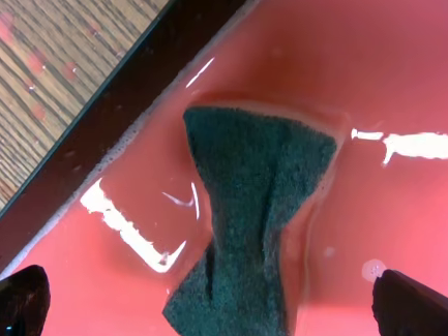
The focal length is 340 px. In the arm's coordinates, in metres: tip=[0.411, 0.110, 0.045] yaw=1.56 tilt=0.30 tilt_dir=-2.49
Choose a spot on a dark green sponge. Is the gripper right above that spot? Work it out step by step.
Dark green sponge: pixel (258, 222)
Going straight down, the gripper lands at: (218, 256)
Offset right in the image ≈ 0.012 m
Offset up in the image ≈ 0.013 m
Image right, in the arm's axes = (cos(yaw), sin(yaw)) = (cos(1.56), sin(1.56)) = (0.011, 1.000)
Image up, in the arm's axes = (-sin(yaw), cos(yaw)) = (-1.000, 0.011)
Move = offset right × image right + offset up × image up = 0.012 × (0.011, 1.000) + 0.013 × (-1.000, 0.011) = (-0.013, 0.012) m
New position = tip + move = (0.411, 0.110) + (-0.013, 0.012) = (0.398, 0.122) m
Length of the move = √((-0.013)² + 0.012²) = 0.018 m
Lined up (within 0.02 m)? 0.018 < 0.02, so yes
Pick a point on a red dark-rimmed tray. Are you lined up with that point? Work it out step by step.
Red dark-rimmed tray: pixel (418, 72)
Going straight down, the gripper lands at: (218, 256)
Offset right in the image ≈ 0.062 m
Offset up in the image ≈ 0.060 m
Image right, in the arm's axes = (cos(yaw), sin(yaw)) = (cos(1.56), sin(1.56)) = (0.011, 1.000)
Image up, in the arm's axes = (-sin(yaw), cos(yaw)) = (-1.000, 0.011)
Move = offset right × image right + offset up × image up = 0.062 × (0.011, 1.000) + 0.060 × (-1.000, 0.011) = (-0.059, 0.063) m
New position = tip + move = (0.411, 0.110) + (-0.059, 0.063) = (0.352, 0.173) m
Length of the move = √((-0.059)² + 0.063²) = 0.086 m
Lined up (within 0.02 m)? 0.086 ≥ 0.02, so no
